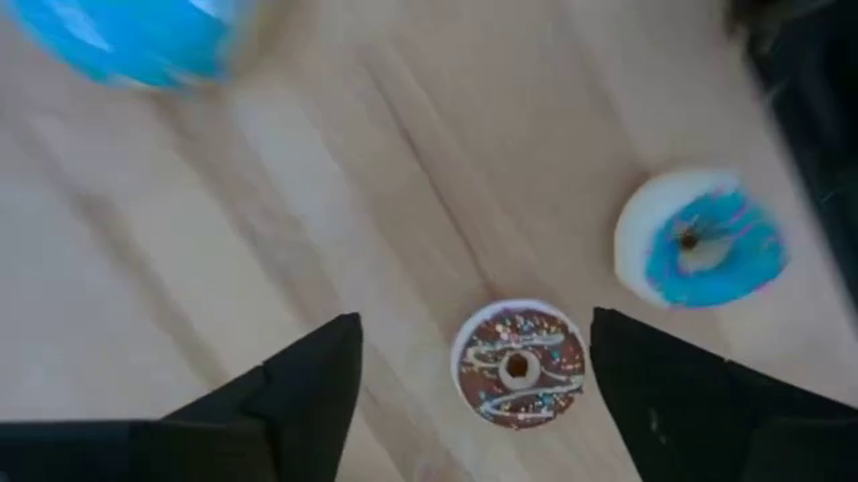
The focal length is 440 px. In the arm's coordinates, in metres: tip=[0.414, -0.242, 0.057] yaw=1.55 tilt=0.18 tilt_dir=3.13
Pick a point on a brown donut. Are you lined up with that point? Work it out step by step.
Brown donut: at (518, 364)
Going straight down, the gripper lands at: (459, 269)
Gap right in the picture ≈ 0.022 m
Gap up in the picture ≈ -0.033 m
Picture right, in the arm's axes = (cos(yaw), sin(yaw)) = (cos(1.55), sin(1.55)) = (0.021, 1.000)
Picture up, in the arm's axes = (-sin(yaw), cos(yaw)) = (-1.000, 0.021)
Move = gap right * picture right + gap up * picture up = 0.022 * (0.021, 1.000) + (-0.033) * (-1.000, 0.021) = (0.033, 0.021) m
Target = tip + move = (0.414, -0.242) + (0.033, 0.021) = (0.447, -0.221) m
Distance to move = sqrt(0.033^2 + 0.021^2) = 0.039 m
Lined up (within 0.02 m)? 0.039 >= 0.02, so no
